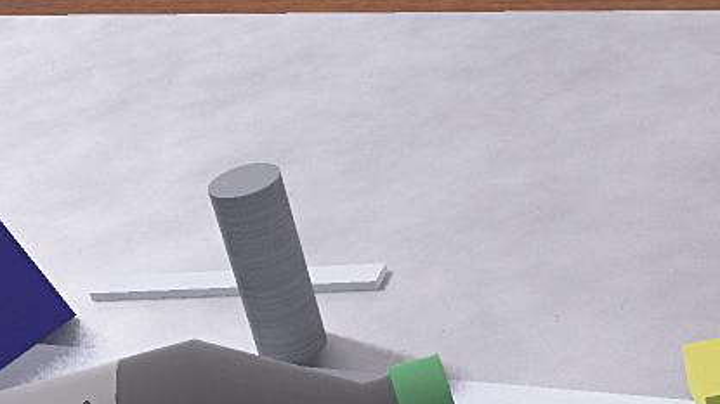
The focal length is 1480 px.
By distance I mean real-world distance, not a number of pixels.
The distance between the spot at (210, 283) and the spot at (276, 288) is 3.0 inches.
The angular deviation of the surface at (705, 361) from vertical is 90 degrees.
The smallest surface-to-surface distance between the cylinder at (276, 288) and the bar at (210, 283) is 0.9 inches.
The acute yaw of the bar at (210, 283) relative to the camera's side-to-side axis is 18 degrees.
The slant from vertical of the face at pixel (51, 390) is 84 degrees.
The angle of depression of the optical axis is 25 degrees.
